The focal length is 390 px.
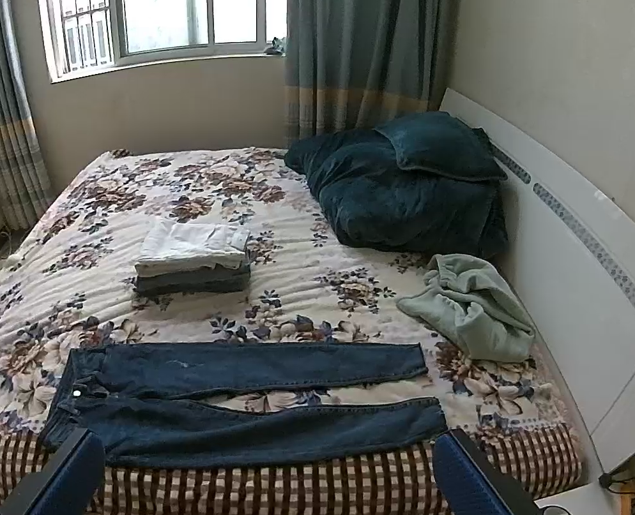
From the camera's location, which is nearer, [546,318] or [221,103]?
[546,318]

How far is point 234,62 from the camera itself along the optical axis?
6.985 ft

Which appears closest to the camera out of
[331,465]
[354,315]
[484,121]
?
[331,465]

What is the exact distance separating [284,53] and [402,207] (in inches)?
53.66

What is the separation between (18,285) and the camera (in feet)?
3.902

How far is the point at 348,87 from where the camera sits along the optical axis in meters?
2.161

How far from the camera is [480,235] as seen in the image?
139.4 centimetres

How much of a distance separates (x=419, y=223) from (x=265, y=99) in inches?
54.59

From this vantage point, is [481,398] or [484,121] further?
[484,121]

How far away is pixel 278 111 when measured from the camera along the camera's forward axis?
2320 millimetres

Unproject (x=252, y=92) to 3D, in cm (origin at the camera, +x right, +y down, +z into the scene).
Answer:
(-37.1, -102.0, 224.1)

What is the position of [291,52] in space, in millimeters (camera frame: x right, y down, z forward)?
(-115, -1183, 2029)

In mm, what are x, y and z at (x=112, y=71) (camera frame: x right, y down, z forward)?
(-1232, -1233, 2046)

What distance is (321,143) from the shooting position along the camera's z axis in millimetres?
1946

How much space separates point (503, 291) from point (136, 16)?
2539mm

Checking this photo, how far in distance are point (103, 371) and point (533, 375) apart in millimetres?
1237

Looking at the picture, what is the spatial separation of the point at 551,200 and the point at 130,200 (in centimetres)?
176.9

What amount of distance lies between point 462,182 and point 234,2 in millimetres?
1758

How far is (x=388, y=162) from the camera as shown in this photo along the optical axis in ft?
5.037

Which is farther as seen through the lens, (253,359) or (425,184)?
(425,184)

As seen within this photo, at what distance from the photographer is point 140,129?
2.290 m

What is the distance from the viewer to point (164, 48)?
7.026ft

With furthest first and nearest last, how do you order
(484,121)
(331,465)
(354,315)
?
1. (484,121)
2. (354,315)
3. (331,465)
